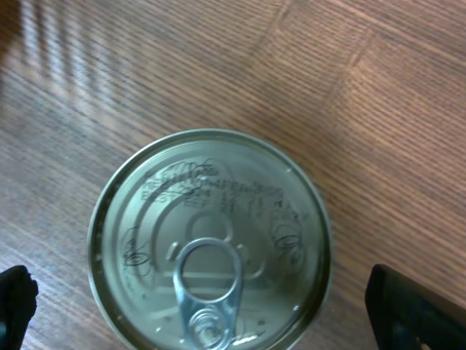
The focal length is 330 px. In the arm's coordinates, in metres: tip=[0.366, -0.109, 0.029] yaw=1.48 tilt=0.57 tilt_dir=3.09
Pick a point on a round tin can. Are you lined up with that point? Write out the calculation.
Round tin can: at (210, 253)
Where the gripper would land: (198, 276)
Gap right in the picture ≈ 0.003 m
Gap up in the picture ≈ 0.007 m
Picture right, in the arm's axes = (cos(yaw), sin(yaw)) = (cos(1.48), sin(1.48)) = (0.091, 0.996)
Picture up, in the arm's axes = (-sin(yaw), cos(yaw)) = (-0.996, 0.091)
Move = gap right * picture right + gap up * picture up = 0.003 * (0.091, 0.996) + 0.007 * (-0.996, 0.091) = (-0.007, 0.004) m
Target = tip + move = (0.366, -0.109) + (-0.007, 0.004) = (0.359, -0.105) m
Length of the move = sqrt((-0.007)^2 + 0.004^2) = 0.008 m
Lined up (within 0.02 m)? 0.008 < 0.02, so yes
